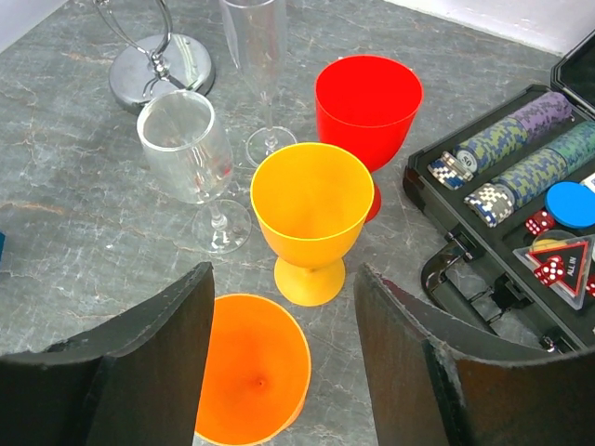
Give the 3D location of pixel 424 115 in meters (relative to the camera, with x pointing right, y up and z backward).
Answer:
(0.163, 0.138, -0.520)

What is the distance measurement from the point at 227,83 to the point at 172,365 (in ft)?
1.710

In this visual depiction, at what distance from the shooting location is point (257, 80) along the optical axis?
381 millimetres

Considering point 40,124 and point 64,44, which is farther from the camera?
point 64,44

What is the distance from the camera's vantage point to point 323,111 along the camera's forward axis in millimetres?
316

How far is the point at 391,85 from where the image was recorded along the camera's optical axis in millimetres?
346

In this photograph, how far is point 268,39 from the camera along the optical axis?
0.335m

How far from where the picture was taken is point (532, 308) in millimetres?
361

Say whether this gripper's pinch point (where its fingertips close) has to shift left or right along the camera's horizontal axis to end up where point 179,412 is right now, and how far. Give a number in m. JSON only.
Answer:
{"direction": "left", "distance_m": 0.024}

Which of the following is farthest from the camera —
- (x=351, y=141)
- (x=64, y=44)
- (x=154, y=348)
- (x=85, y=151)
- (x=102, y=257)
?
(x=64, y=44)

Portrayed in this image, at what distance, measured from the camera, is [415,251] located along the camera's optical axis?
43.5 centimetres

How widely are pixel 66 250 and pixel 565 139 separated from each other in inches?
21.59

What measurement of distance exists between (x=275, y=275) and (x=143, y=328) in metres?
0.341

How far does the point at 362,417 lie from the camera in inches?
14.21

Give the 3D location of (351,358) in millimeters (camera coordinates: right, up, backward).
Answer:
(52, -129, -385)

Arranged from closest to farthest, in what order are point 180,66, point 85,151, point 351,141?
point 351,141
point 85,151
point 180,66

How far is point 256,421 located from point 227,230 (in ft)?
0.741

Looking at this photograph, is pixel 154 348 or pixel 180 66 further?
pixel 180 66

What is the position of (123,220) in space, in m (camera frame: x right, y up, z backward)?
(-0.202, 0.003, -0.460)

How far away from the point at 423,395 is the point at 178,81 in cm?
54.1

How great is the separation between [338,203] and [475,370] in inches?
11.27

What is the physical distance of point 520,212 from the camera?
395 mm

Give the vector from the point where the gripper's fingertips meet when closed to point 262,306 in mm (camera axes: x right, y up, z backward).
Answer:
(-17, -35, -105)

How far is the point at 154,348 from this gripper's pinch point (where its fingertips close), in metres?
0.073

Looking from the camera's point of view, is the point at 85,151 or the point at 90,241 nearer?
the point at 90,241

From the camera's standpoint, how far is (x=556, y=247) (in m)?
0.375

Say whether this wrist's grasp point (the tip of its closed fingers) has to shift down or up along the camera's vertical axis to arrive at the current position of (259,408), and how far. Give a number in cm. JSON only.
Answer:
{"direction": "down", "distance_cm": 12.0}
